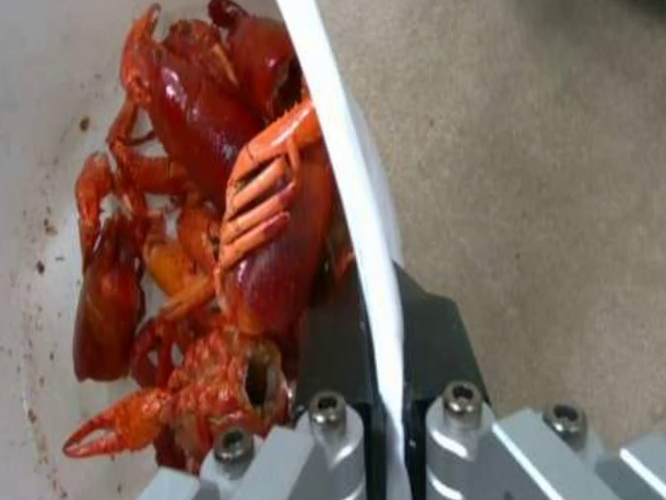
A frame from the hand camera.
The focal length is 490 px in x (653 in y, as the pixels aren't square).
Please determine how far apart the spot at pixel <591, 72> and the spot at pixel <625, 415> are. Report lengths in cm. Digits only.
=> 34.3
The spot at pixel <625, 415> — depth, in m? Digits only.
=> 0.626
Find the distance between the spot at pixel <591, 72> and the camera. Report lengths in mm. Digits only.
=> 656
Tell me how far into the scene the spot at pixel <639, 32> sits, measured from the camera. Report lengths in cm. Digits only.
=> 62.9
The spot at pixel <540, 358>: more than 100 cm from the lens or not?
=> No.
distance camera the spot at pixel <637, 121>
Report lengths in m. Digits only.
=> 0.628
